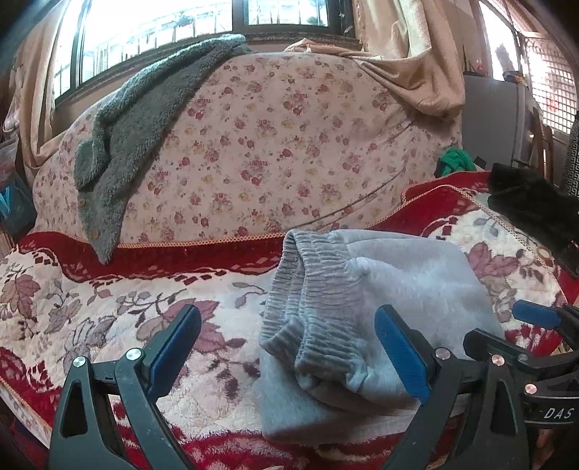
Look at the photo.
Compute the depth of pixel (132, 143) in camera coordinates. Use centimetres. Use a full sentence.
Pixel (132, 143) is at a depth of 43.1 centimetres.

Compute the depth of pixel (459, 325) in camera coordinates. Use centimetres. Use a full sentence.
Pixel (459, 325) is at a depth of 13.9 centimetres.

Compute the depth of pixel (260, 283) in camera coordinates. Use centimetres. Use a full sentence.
Pixel (260, 283) is at a depth of 38.5 centimetres.

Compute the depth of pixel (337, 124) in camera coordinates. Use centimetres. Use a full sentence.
Pixel (337, 124) is at a depth of 53.3 centimetres.

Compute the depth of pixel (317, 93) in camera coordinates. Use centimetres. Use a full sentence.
Pixel (317, 93) is at a depth of 49.7 centimetres.

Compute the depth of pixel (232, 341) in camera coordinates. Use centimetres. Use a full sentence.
Pixel (232, 341) is at a depth of 26.8 centimetres.

